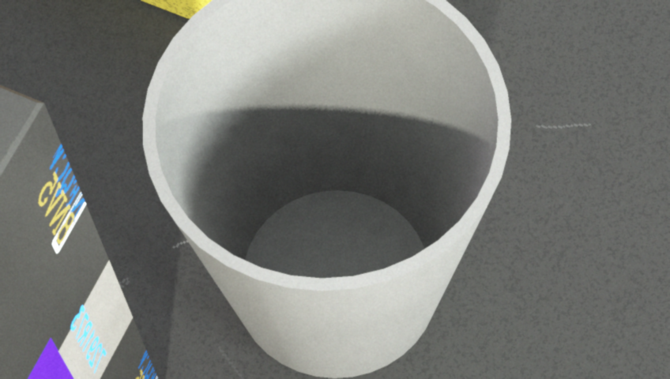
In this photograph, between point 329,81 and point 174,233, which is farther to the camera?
point 174,233

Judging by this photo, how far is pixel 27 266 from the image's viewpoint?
30.8 centimetres

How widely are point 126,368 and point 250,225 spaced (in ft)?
0.234

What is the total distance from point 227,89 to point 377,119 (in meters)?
0.049

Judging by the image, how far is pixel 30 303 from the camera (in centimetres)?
31.7

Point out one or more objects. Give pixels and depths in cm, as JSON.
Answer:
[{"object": "cup", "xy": [328, 166], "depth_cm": 45.6}]

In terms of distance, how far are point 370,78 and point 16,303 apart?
140 millimetres

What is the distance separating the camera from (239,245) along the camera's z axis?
45.0 centimetres

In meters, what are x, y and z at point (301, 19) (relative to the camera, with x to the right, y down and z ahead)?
(-0.009, -0.044, 0.396)

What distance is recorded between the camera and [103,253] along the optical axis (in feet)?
1.144

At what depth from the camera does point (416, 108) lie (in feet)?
1.365

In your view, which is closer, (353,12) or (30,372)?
(30,372)

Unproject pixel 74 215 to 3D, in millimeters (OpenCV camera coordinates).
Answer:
(-54, 5, 322)

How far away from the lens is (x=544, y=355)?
0.448m

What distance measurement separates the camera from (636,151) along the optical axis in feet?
1.557

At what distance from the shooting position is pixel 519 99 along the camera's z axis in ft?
1.586

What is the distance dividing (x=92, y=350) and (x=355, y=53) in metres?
0.106

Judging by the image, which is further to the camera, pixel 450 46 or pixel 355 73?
pixel 355 73
